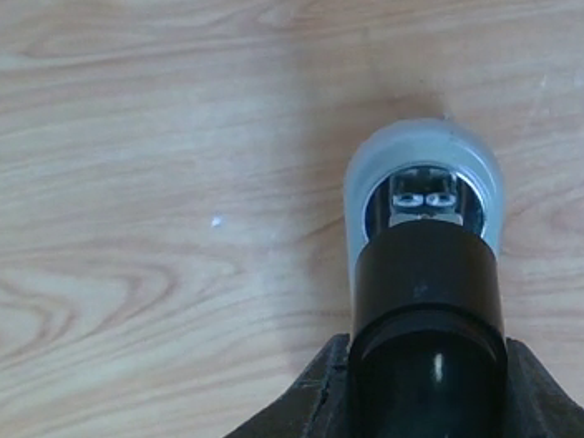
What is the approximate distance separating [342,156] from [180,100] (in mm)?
42

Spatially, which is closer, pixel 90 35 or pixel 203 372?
pixel 90 35

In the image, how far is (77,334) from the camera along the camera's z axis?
0.692ft

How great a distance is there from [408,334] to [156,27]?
4.11 inches

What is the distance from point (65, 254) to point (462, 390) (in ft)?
0.41

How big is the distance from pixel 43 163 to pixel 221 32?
2.21 inches

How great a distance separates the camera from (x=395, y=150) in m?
0.16

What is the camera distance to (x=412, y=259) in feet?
0.43

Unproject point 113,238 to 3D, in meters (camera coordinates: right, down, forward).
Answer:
(-0.045, 0.005, 0.201)

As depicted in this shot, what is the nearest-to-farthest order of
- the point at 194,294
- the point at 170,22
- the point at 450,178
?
the point at 450,178 → the point at 170,22 → the point at 194,294

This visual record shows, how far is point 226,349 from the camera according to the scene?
0.21 meters

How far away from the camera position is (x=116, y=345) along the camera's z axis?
211mm

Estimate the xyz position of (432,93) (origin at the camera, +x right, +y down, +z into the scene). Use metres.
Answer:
(0.036, -0.032, 0.181)

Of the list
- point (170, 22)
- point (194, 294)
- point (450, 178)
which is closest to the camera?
point (450, 178)

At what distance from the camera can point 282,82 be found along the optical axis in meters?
0.18

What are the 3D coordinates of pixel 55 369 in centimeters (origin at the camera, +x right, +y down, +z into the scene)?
(-6.5, 4.3, 21.5)

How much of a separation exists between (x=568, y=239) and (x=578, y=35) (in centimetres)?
5.5

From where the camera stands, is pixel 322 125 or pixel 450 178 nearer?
pixel 450 178

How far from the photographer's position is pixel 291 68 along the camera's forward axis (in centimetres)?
18.2

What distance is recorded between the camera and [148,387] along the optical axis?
215mm

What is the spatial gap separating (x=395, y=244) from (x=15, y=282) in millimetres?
117

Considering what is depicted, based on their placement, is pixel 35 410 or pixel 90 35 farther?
pixel 35 410

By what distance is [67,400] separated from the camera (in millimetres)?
218
